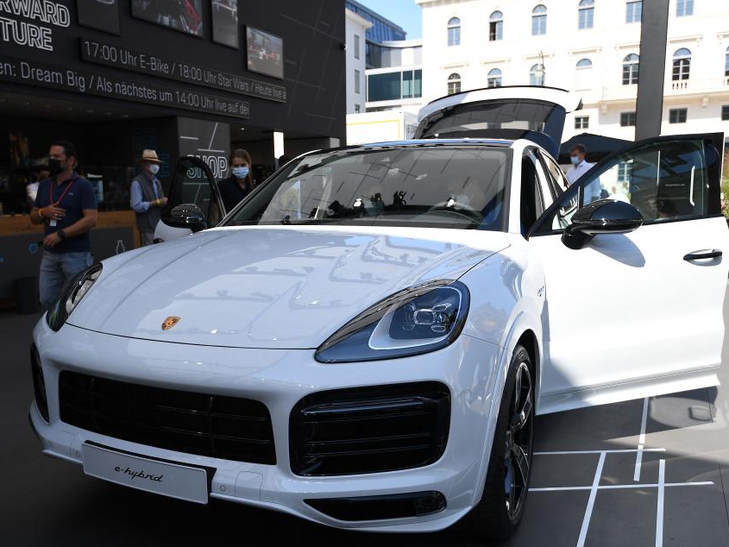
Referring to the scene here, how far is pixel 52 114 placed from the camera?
12.2 m

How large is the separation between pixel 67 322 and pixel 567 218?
2.28 m

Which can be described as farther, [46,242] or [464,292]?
[46,242]

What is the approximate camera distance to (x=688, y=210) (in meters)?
3.15

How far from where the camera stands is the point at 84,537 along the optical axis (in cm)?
238

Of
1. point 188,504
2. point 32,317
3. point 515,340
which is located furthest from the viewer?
point 32,317

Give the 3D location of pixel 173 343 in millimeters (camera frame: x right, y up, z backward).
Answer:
(-573, -211, -1892)

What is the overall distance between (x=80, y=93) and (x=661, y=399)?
9484mm

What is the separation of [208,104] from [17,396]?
9.64m

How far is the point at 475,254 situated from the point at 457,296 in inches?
16.1

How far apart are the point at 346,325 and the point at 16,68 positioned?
29.8 ft

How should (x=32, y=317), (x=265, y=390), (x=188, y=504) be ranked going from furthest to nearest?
(x=32, y=317) → (x=188, y=504) → (x=265, y=390)

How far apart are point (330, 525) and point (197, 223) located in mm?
2048

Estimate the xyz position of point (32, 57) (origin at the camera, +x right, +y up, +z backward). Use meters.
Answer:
(-4.85, 3.16, -9.16)

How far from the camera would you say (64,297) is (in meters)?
2.43

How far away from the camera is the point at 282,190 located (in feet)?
11.0

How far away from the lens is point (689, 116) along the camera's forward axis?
134ft

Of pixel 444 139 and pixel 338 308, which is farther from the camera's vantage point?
pixel 444 139

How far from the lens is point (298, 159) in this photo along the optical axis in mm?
3651

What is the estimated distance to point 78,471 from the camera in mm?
2963

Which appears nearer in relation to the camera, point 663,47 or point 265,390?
point 265,390

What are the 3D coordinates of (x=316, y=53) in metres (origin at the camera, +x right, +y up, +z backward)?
(-1.27, 5.79, -16.60)

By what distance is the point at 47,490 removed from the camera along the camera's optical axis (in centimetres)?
277
